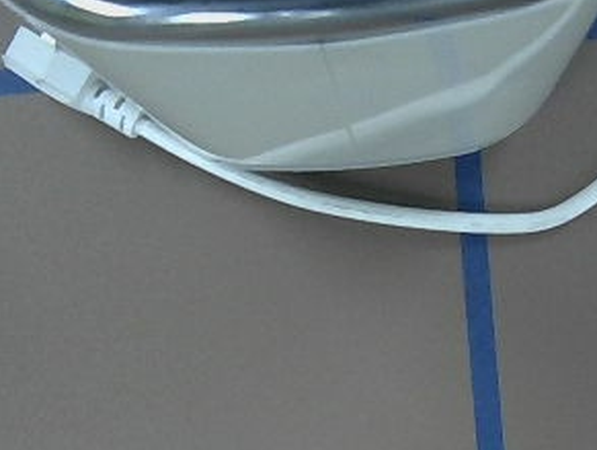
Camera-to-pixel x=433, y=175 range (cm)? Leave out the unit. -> 35.2
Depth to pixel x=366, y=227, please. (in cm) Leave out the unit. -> 35.3
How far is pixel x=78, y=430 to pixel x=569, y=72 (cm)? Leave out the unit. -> 22.5
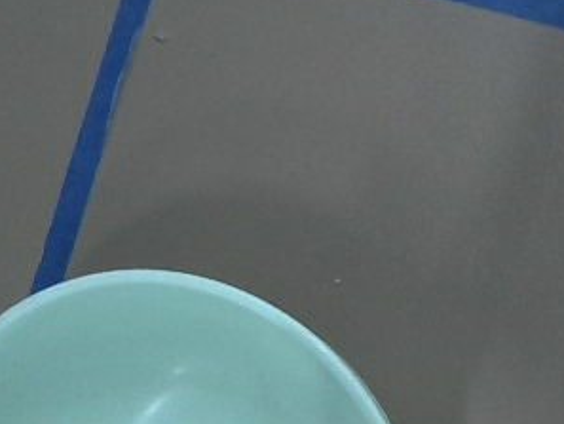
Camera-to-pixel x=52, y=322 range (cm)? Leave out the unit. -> 22.6
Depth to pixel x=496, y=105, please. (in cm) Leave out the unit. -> 24.2
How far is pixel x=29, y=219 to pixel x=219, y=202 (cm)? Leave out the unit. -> 6.3
